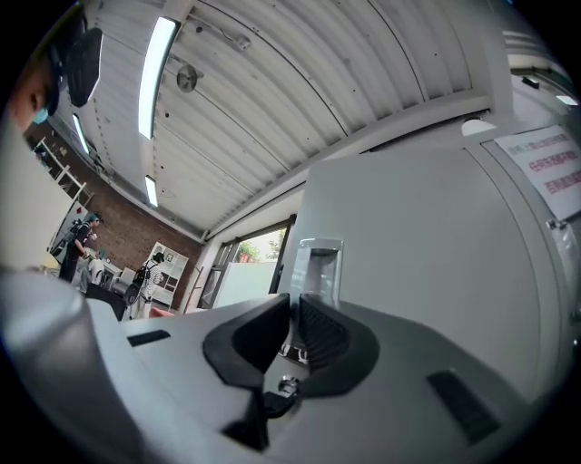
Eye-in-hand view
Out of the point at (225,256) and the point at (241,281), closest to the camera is the point at (241,281).
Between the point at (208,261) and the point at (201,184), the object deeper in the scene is the point at (208,261).
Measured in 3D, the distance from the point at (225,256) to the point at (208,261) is 72cm.
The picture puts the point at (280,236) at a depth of 189cm.
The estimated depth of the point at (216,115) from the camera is 106cm.
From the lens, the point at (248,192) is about 205cm away.
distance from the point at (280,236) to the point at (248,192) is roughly 88cm
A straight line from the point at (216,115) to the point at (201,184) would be 133cm long.
